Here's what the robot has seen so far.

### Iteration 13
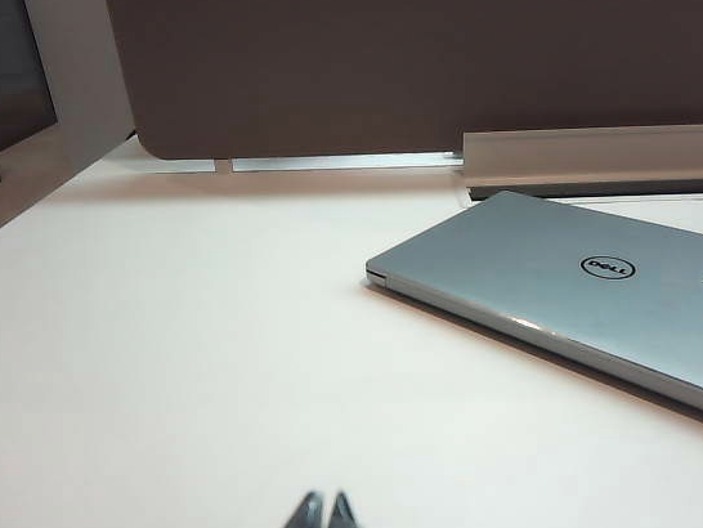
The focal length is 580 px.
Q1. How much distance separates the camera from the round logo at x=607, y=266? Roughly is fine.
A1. 18 inches

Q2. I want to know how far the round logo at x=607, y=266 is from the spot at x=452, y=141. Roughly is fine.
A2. 14 inches

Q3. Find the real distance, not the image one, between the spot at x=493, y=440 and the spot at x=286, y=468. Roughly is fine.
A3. 5 inches

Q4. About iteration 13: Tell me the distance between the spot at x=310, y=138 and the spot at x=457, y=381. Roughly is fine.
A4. 19 inches

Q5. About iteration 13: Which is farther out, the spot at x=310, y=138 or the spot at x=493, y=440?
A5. the spot at x=310, y=138


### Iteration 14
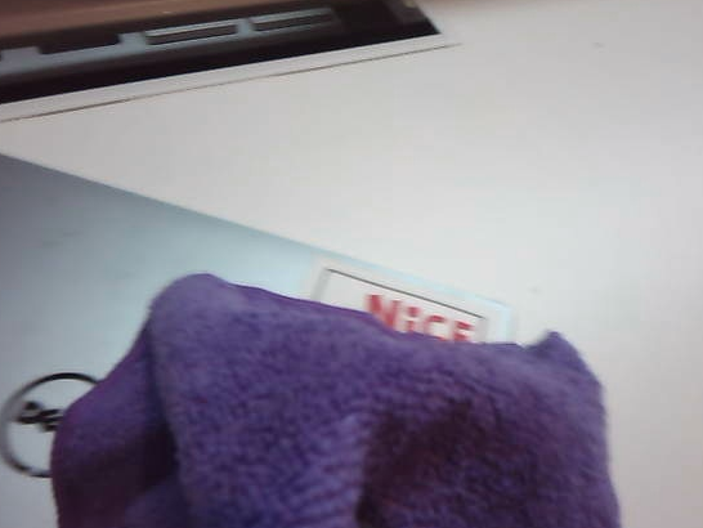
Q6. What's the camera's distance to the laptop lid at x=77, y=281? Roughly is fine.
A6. 10 inches

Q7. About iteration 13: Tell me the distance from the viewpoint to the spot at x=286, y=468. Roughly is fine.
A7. 13 inches


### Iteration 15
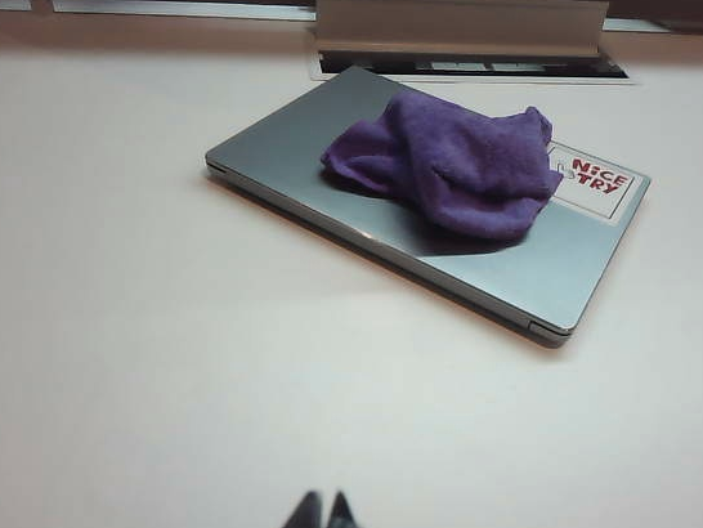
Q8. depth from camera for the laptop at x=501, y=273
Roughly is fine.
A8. 16 inches

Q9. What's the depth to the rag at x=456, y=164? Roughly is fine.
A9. 16 inches

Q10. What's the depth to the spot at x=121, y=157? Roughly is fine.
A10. 21 inches

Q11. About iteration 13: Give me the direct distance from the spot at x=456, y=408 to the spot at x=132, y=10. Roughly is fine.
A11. 24 inches

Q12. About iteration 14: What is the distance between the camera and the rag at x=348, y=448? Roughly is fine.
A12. 4 inches

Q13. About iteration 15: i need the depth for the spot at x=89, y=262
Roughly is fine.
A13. 17 inches

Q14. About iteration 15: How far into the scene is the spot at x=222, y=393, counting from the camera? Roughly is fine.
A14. 14 inches

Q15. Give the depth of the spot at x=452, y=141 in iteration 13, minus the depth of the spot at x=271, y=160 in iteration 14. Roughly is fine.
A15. 17 inches

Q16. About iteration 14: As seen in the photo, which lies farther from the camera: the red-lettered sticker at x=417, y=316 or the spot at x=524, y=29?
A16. the spot at x=524, y=29

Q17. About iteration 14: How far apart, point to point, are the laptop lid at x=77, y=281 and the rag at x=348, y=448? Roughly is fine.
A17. 8 inches

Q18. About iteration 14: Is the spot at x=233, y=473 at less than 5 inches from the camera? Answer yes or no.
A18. yes

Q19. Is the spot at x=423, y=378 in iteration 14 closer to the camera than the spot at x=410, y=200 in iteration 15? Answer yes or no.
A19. yes

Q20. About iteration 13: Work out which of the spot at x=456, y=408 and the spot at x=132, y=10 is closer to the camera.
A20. the spot at x=456, y=408

